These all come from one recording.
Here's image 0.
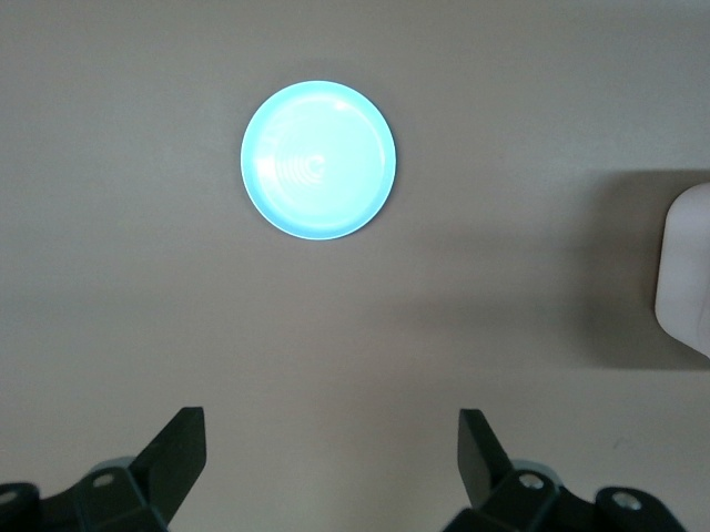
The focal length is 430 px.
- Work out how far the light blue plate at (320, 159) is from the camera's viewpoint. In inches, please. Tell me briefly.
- Maybe 20.6 in.
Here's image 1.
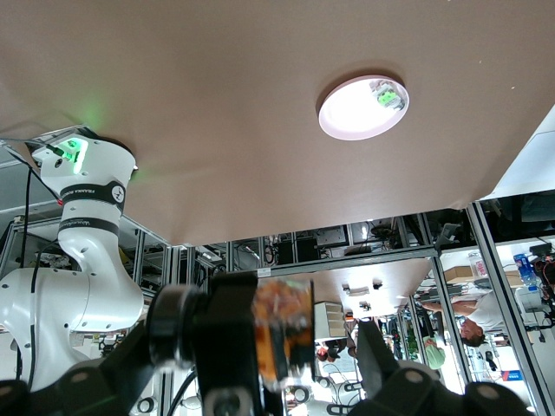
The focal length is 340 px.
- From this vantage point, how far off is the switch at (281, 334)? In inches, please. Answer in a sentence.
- It's about 5.6 in away.
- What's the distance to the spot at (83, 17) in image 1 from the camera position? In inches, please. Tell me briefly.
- Looks like 19.1 in.
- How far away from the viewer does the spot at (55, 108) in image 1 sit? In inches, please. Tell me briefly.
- Depth: 25.2 in.
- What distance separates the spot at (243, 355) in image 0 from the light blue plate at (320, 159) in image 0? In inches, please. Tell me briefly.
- Somewhere around 10.8 in.
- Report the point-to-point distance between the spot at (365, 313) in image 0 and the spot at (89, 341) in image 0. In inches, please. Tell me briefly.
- Estimated: 14.6 in.
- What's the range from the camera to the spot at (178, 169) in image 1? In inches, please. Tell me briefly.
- 33.8 in from the camera.
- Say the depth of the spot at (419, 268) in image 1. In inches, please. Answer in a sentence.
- The spot at (419, 268) in image 1 sits about 83.0 in away.
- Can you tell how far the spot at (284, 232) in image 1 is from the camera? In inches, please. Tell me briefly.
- Estimated at 51.7 in.
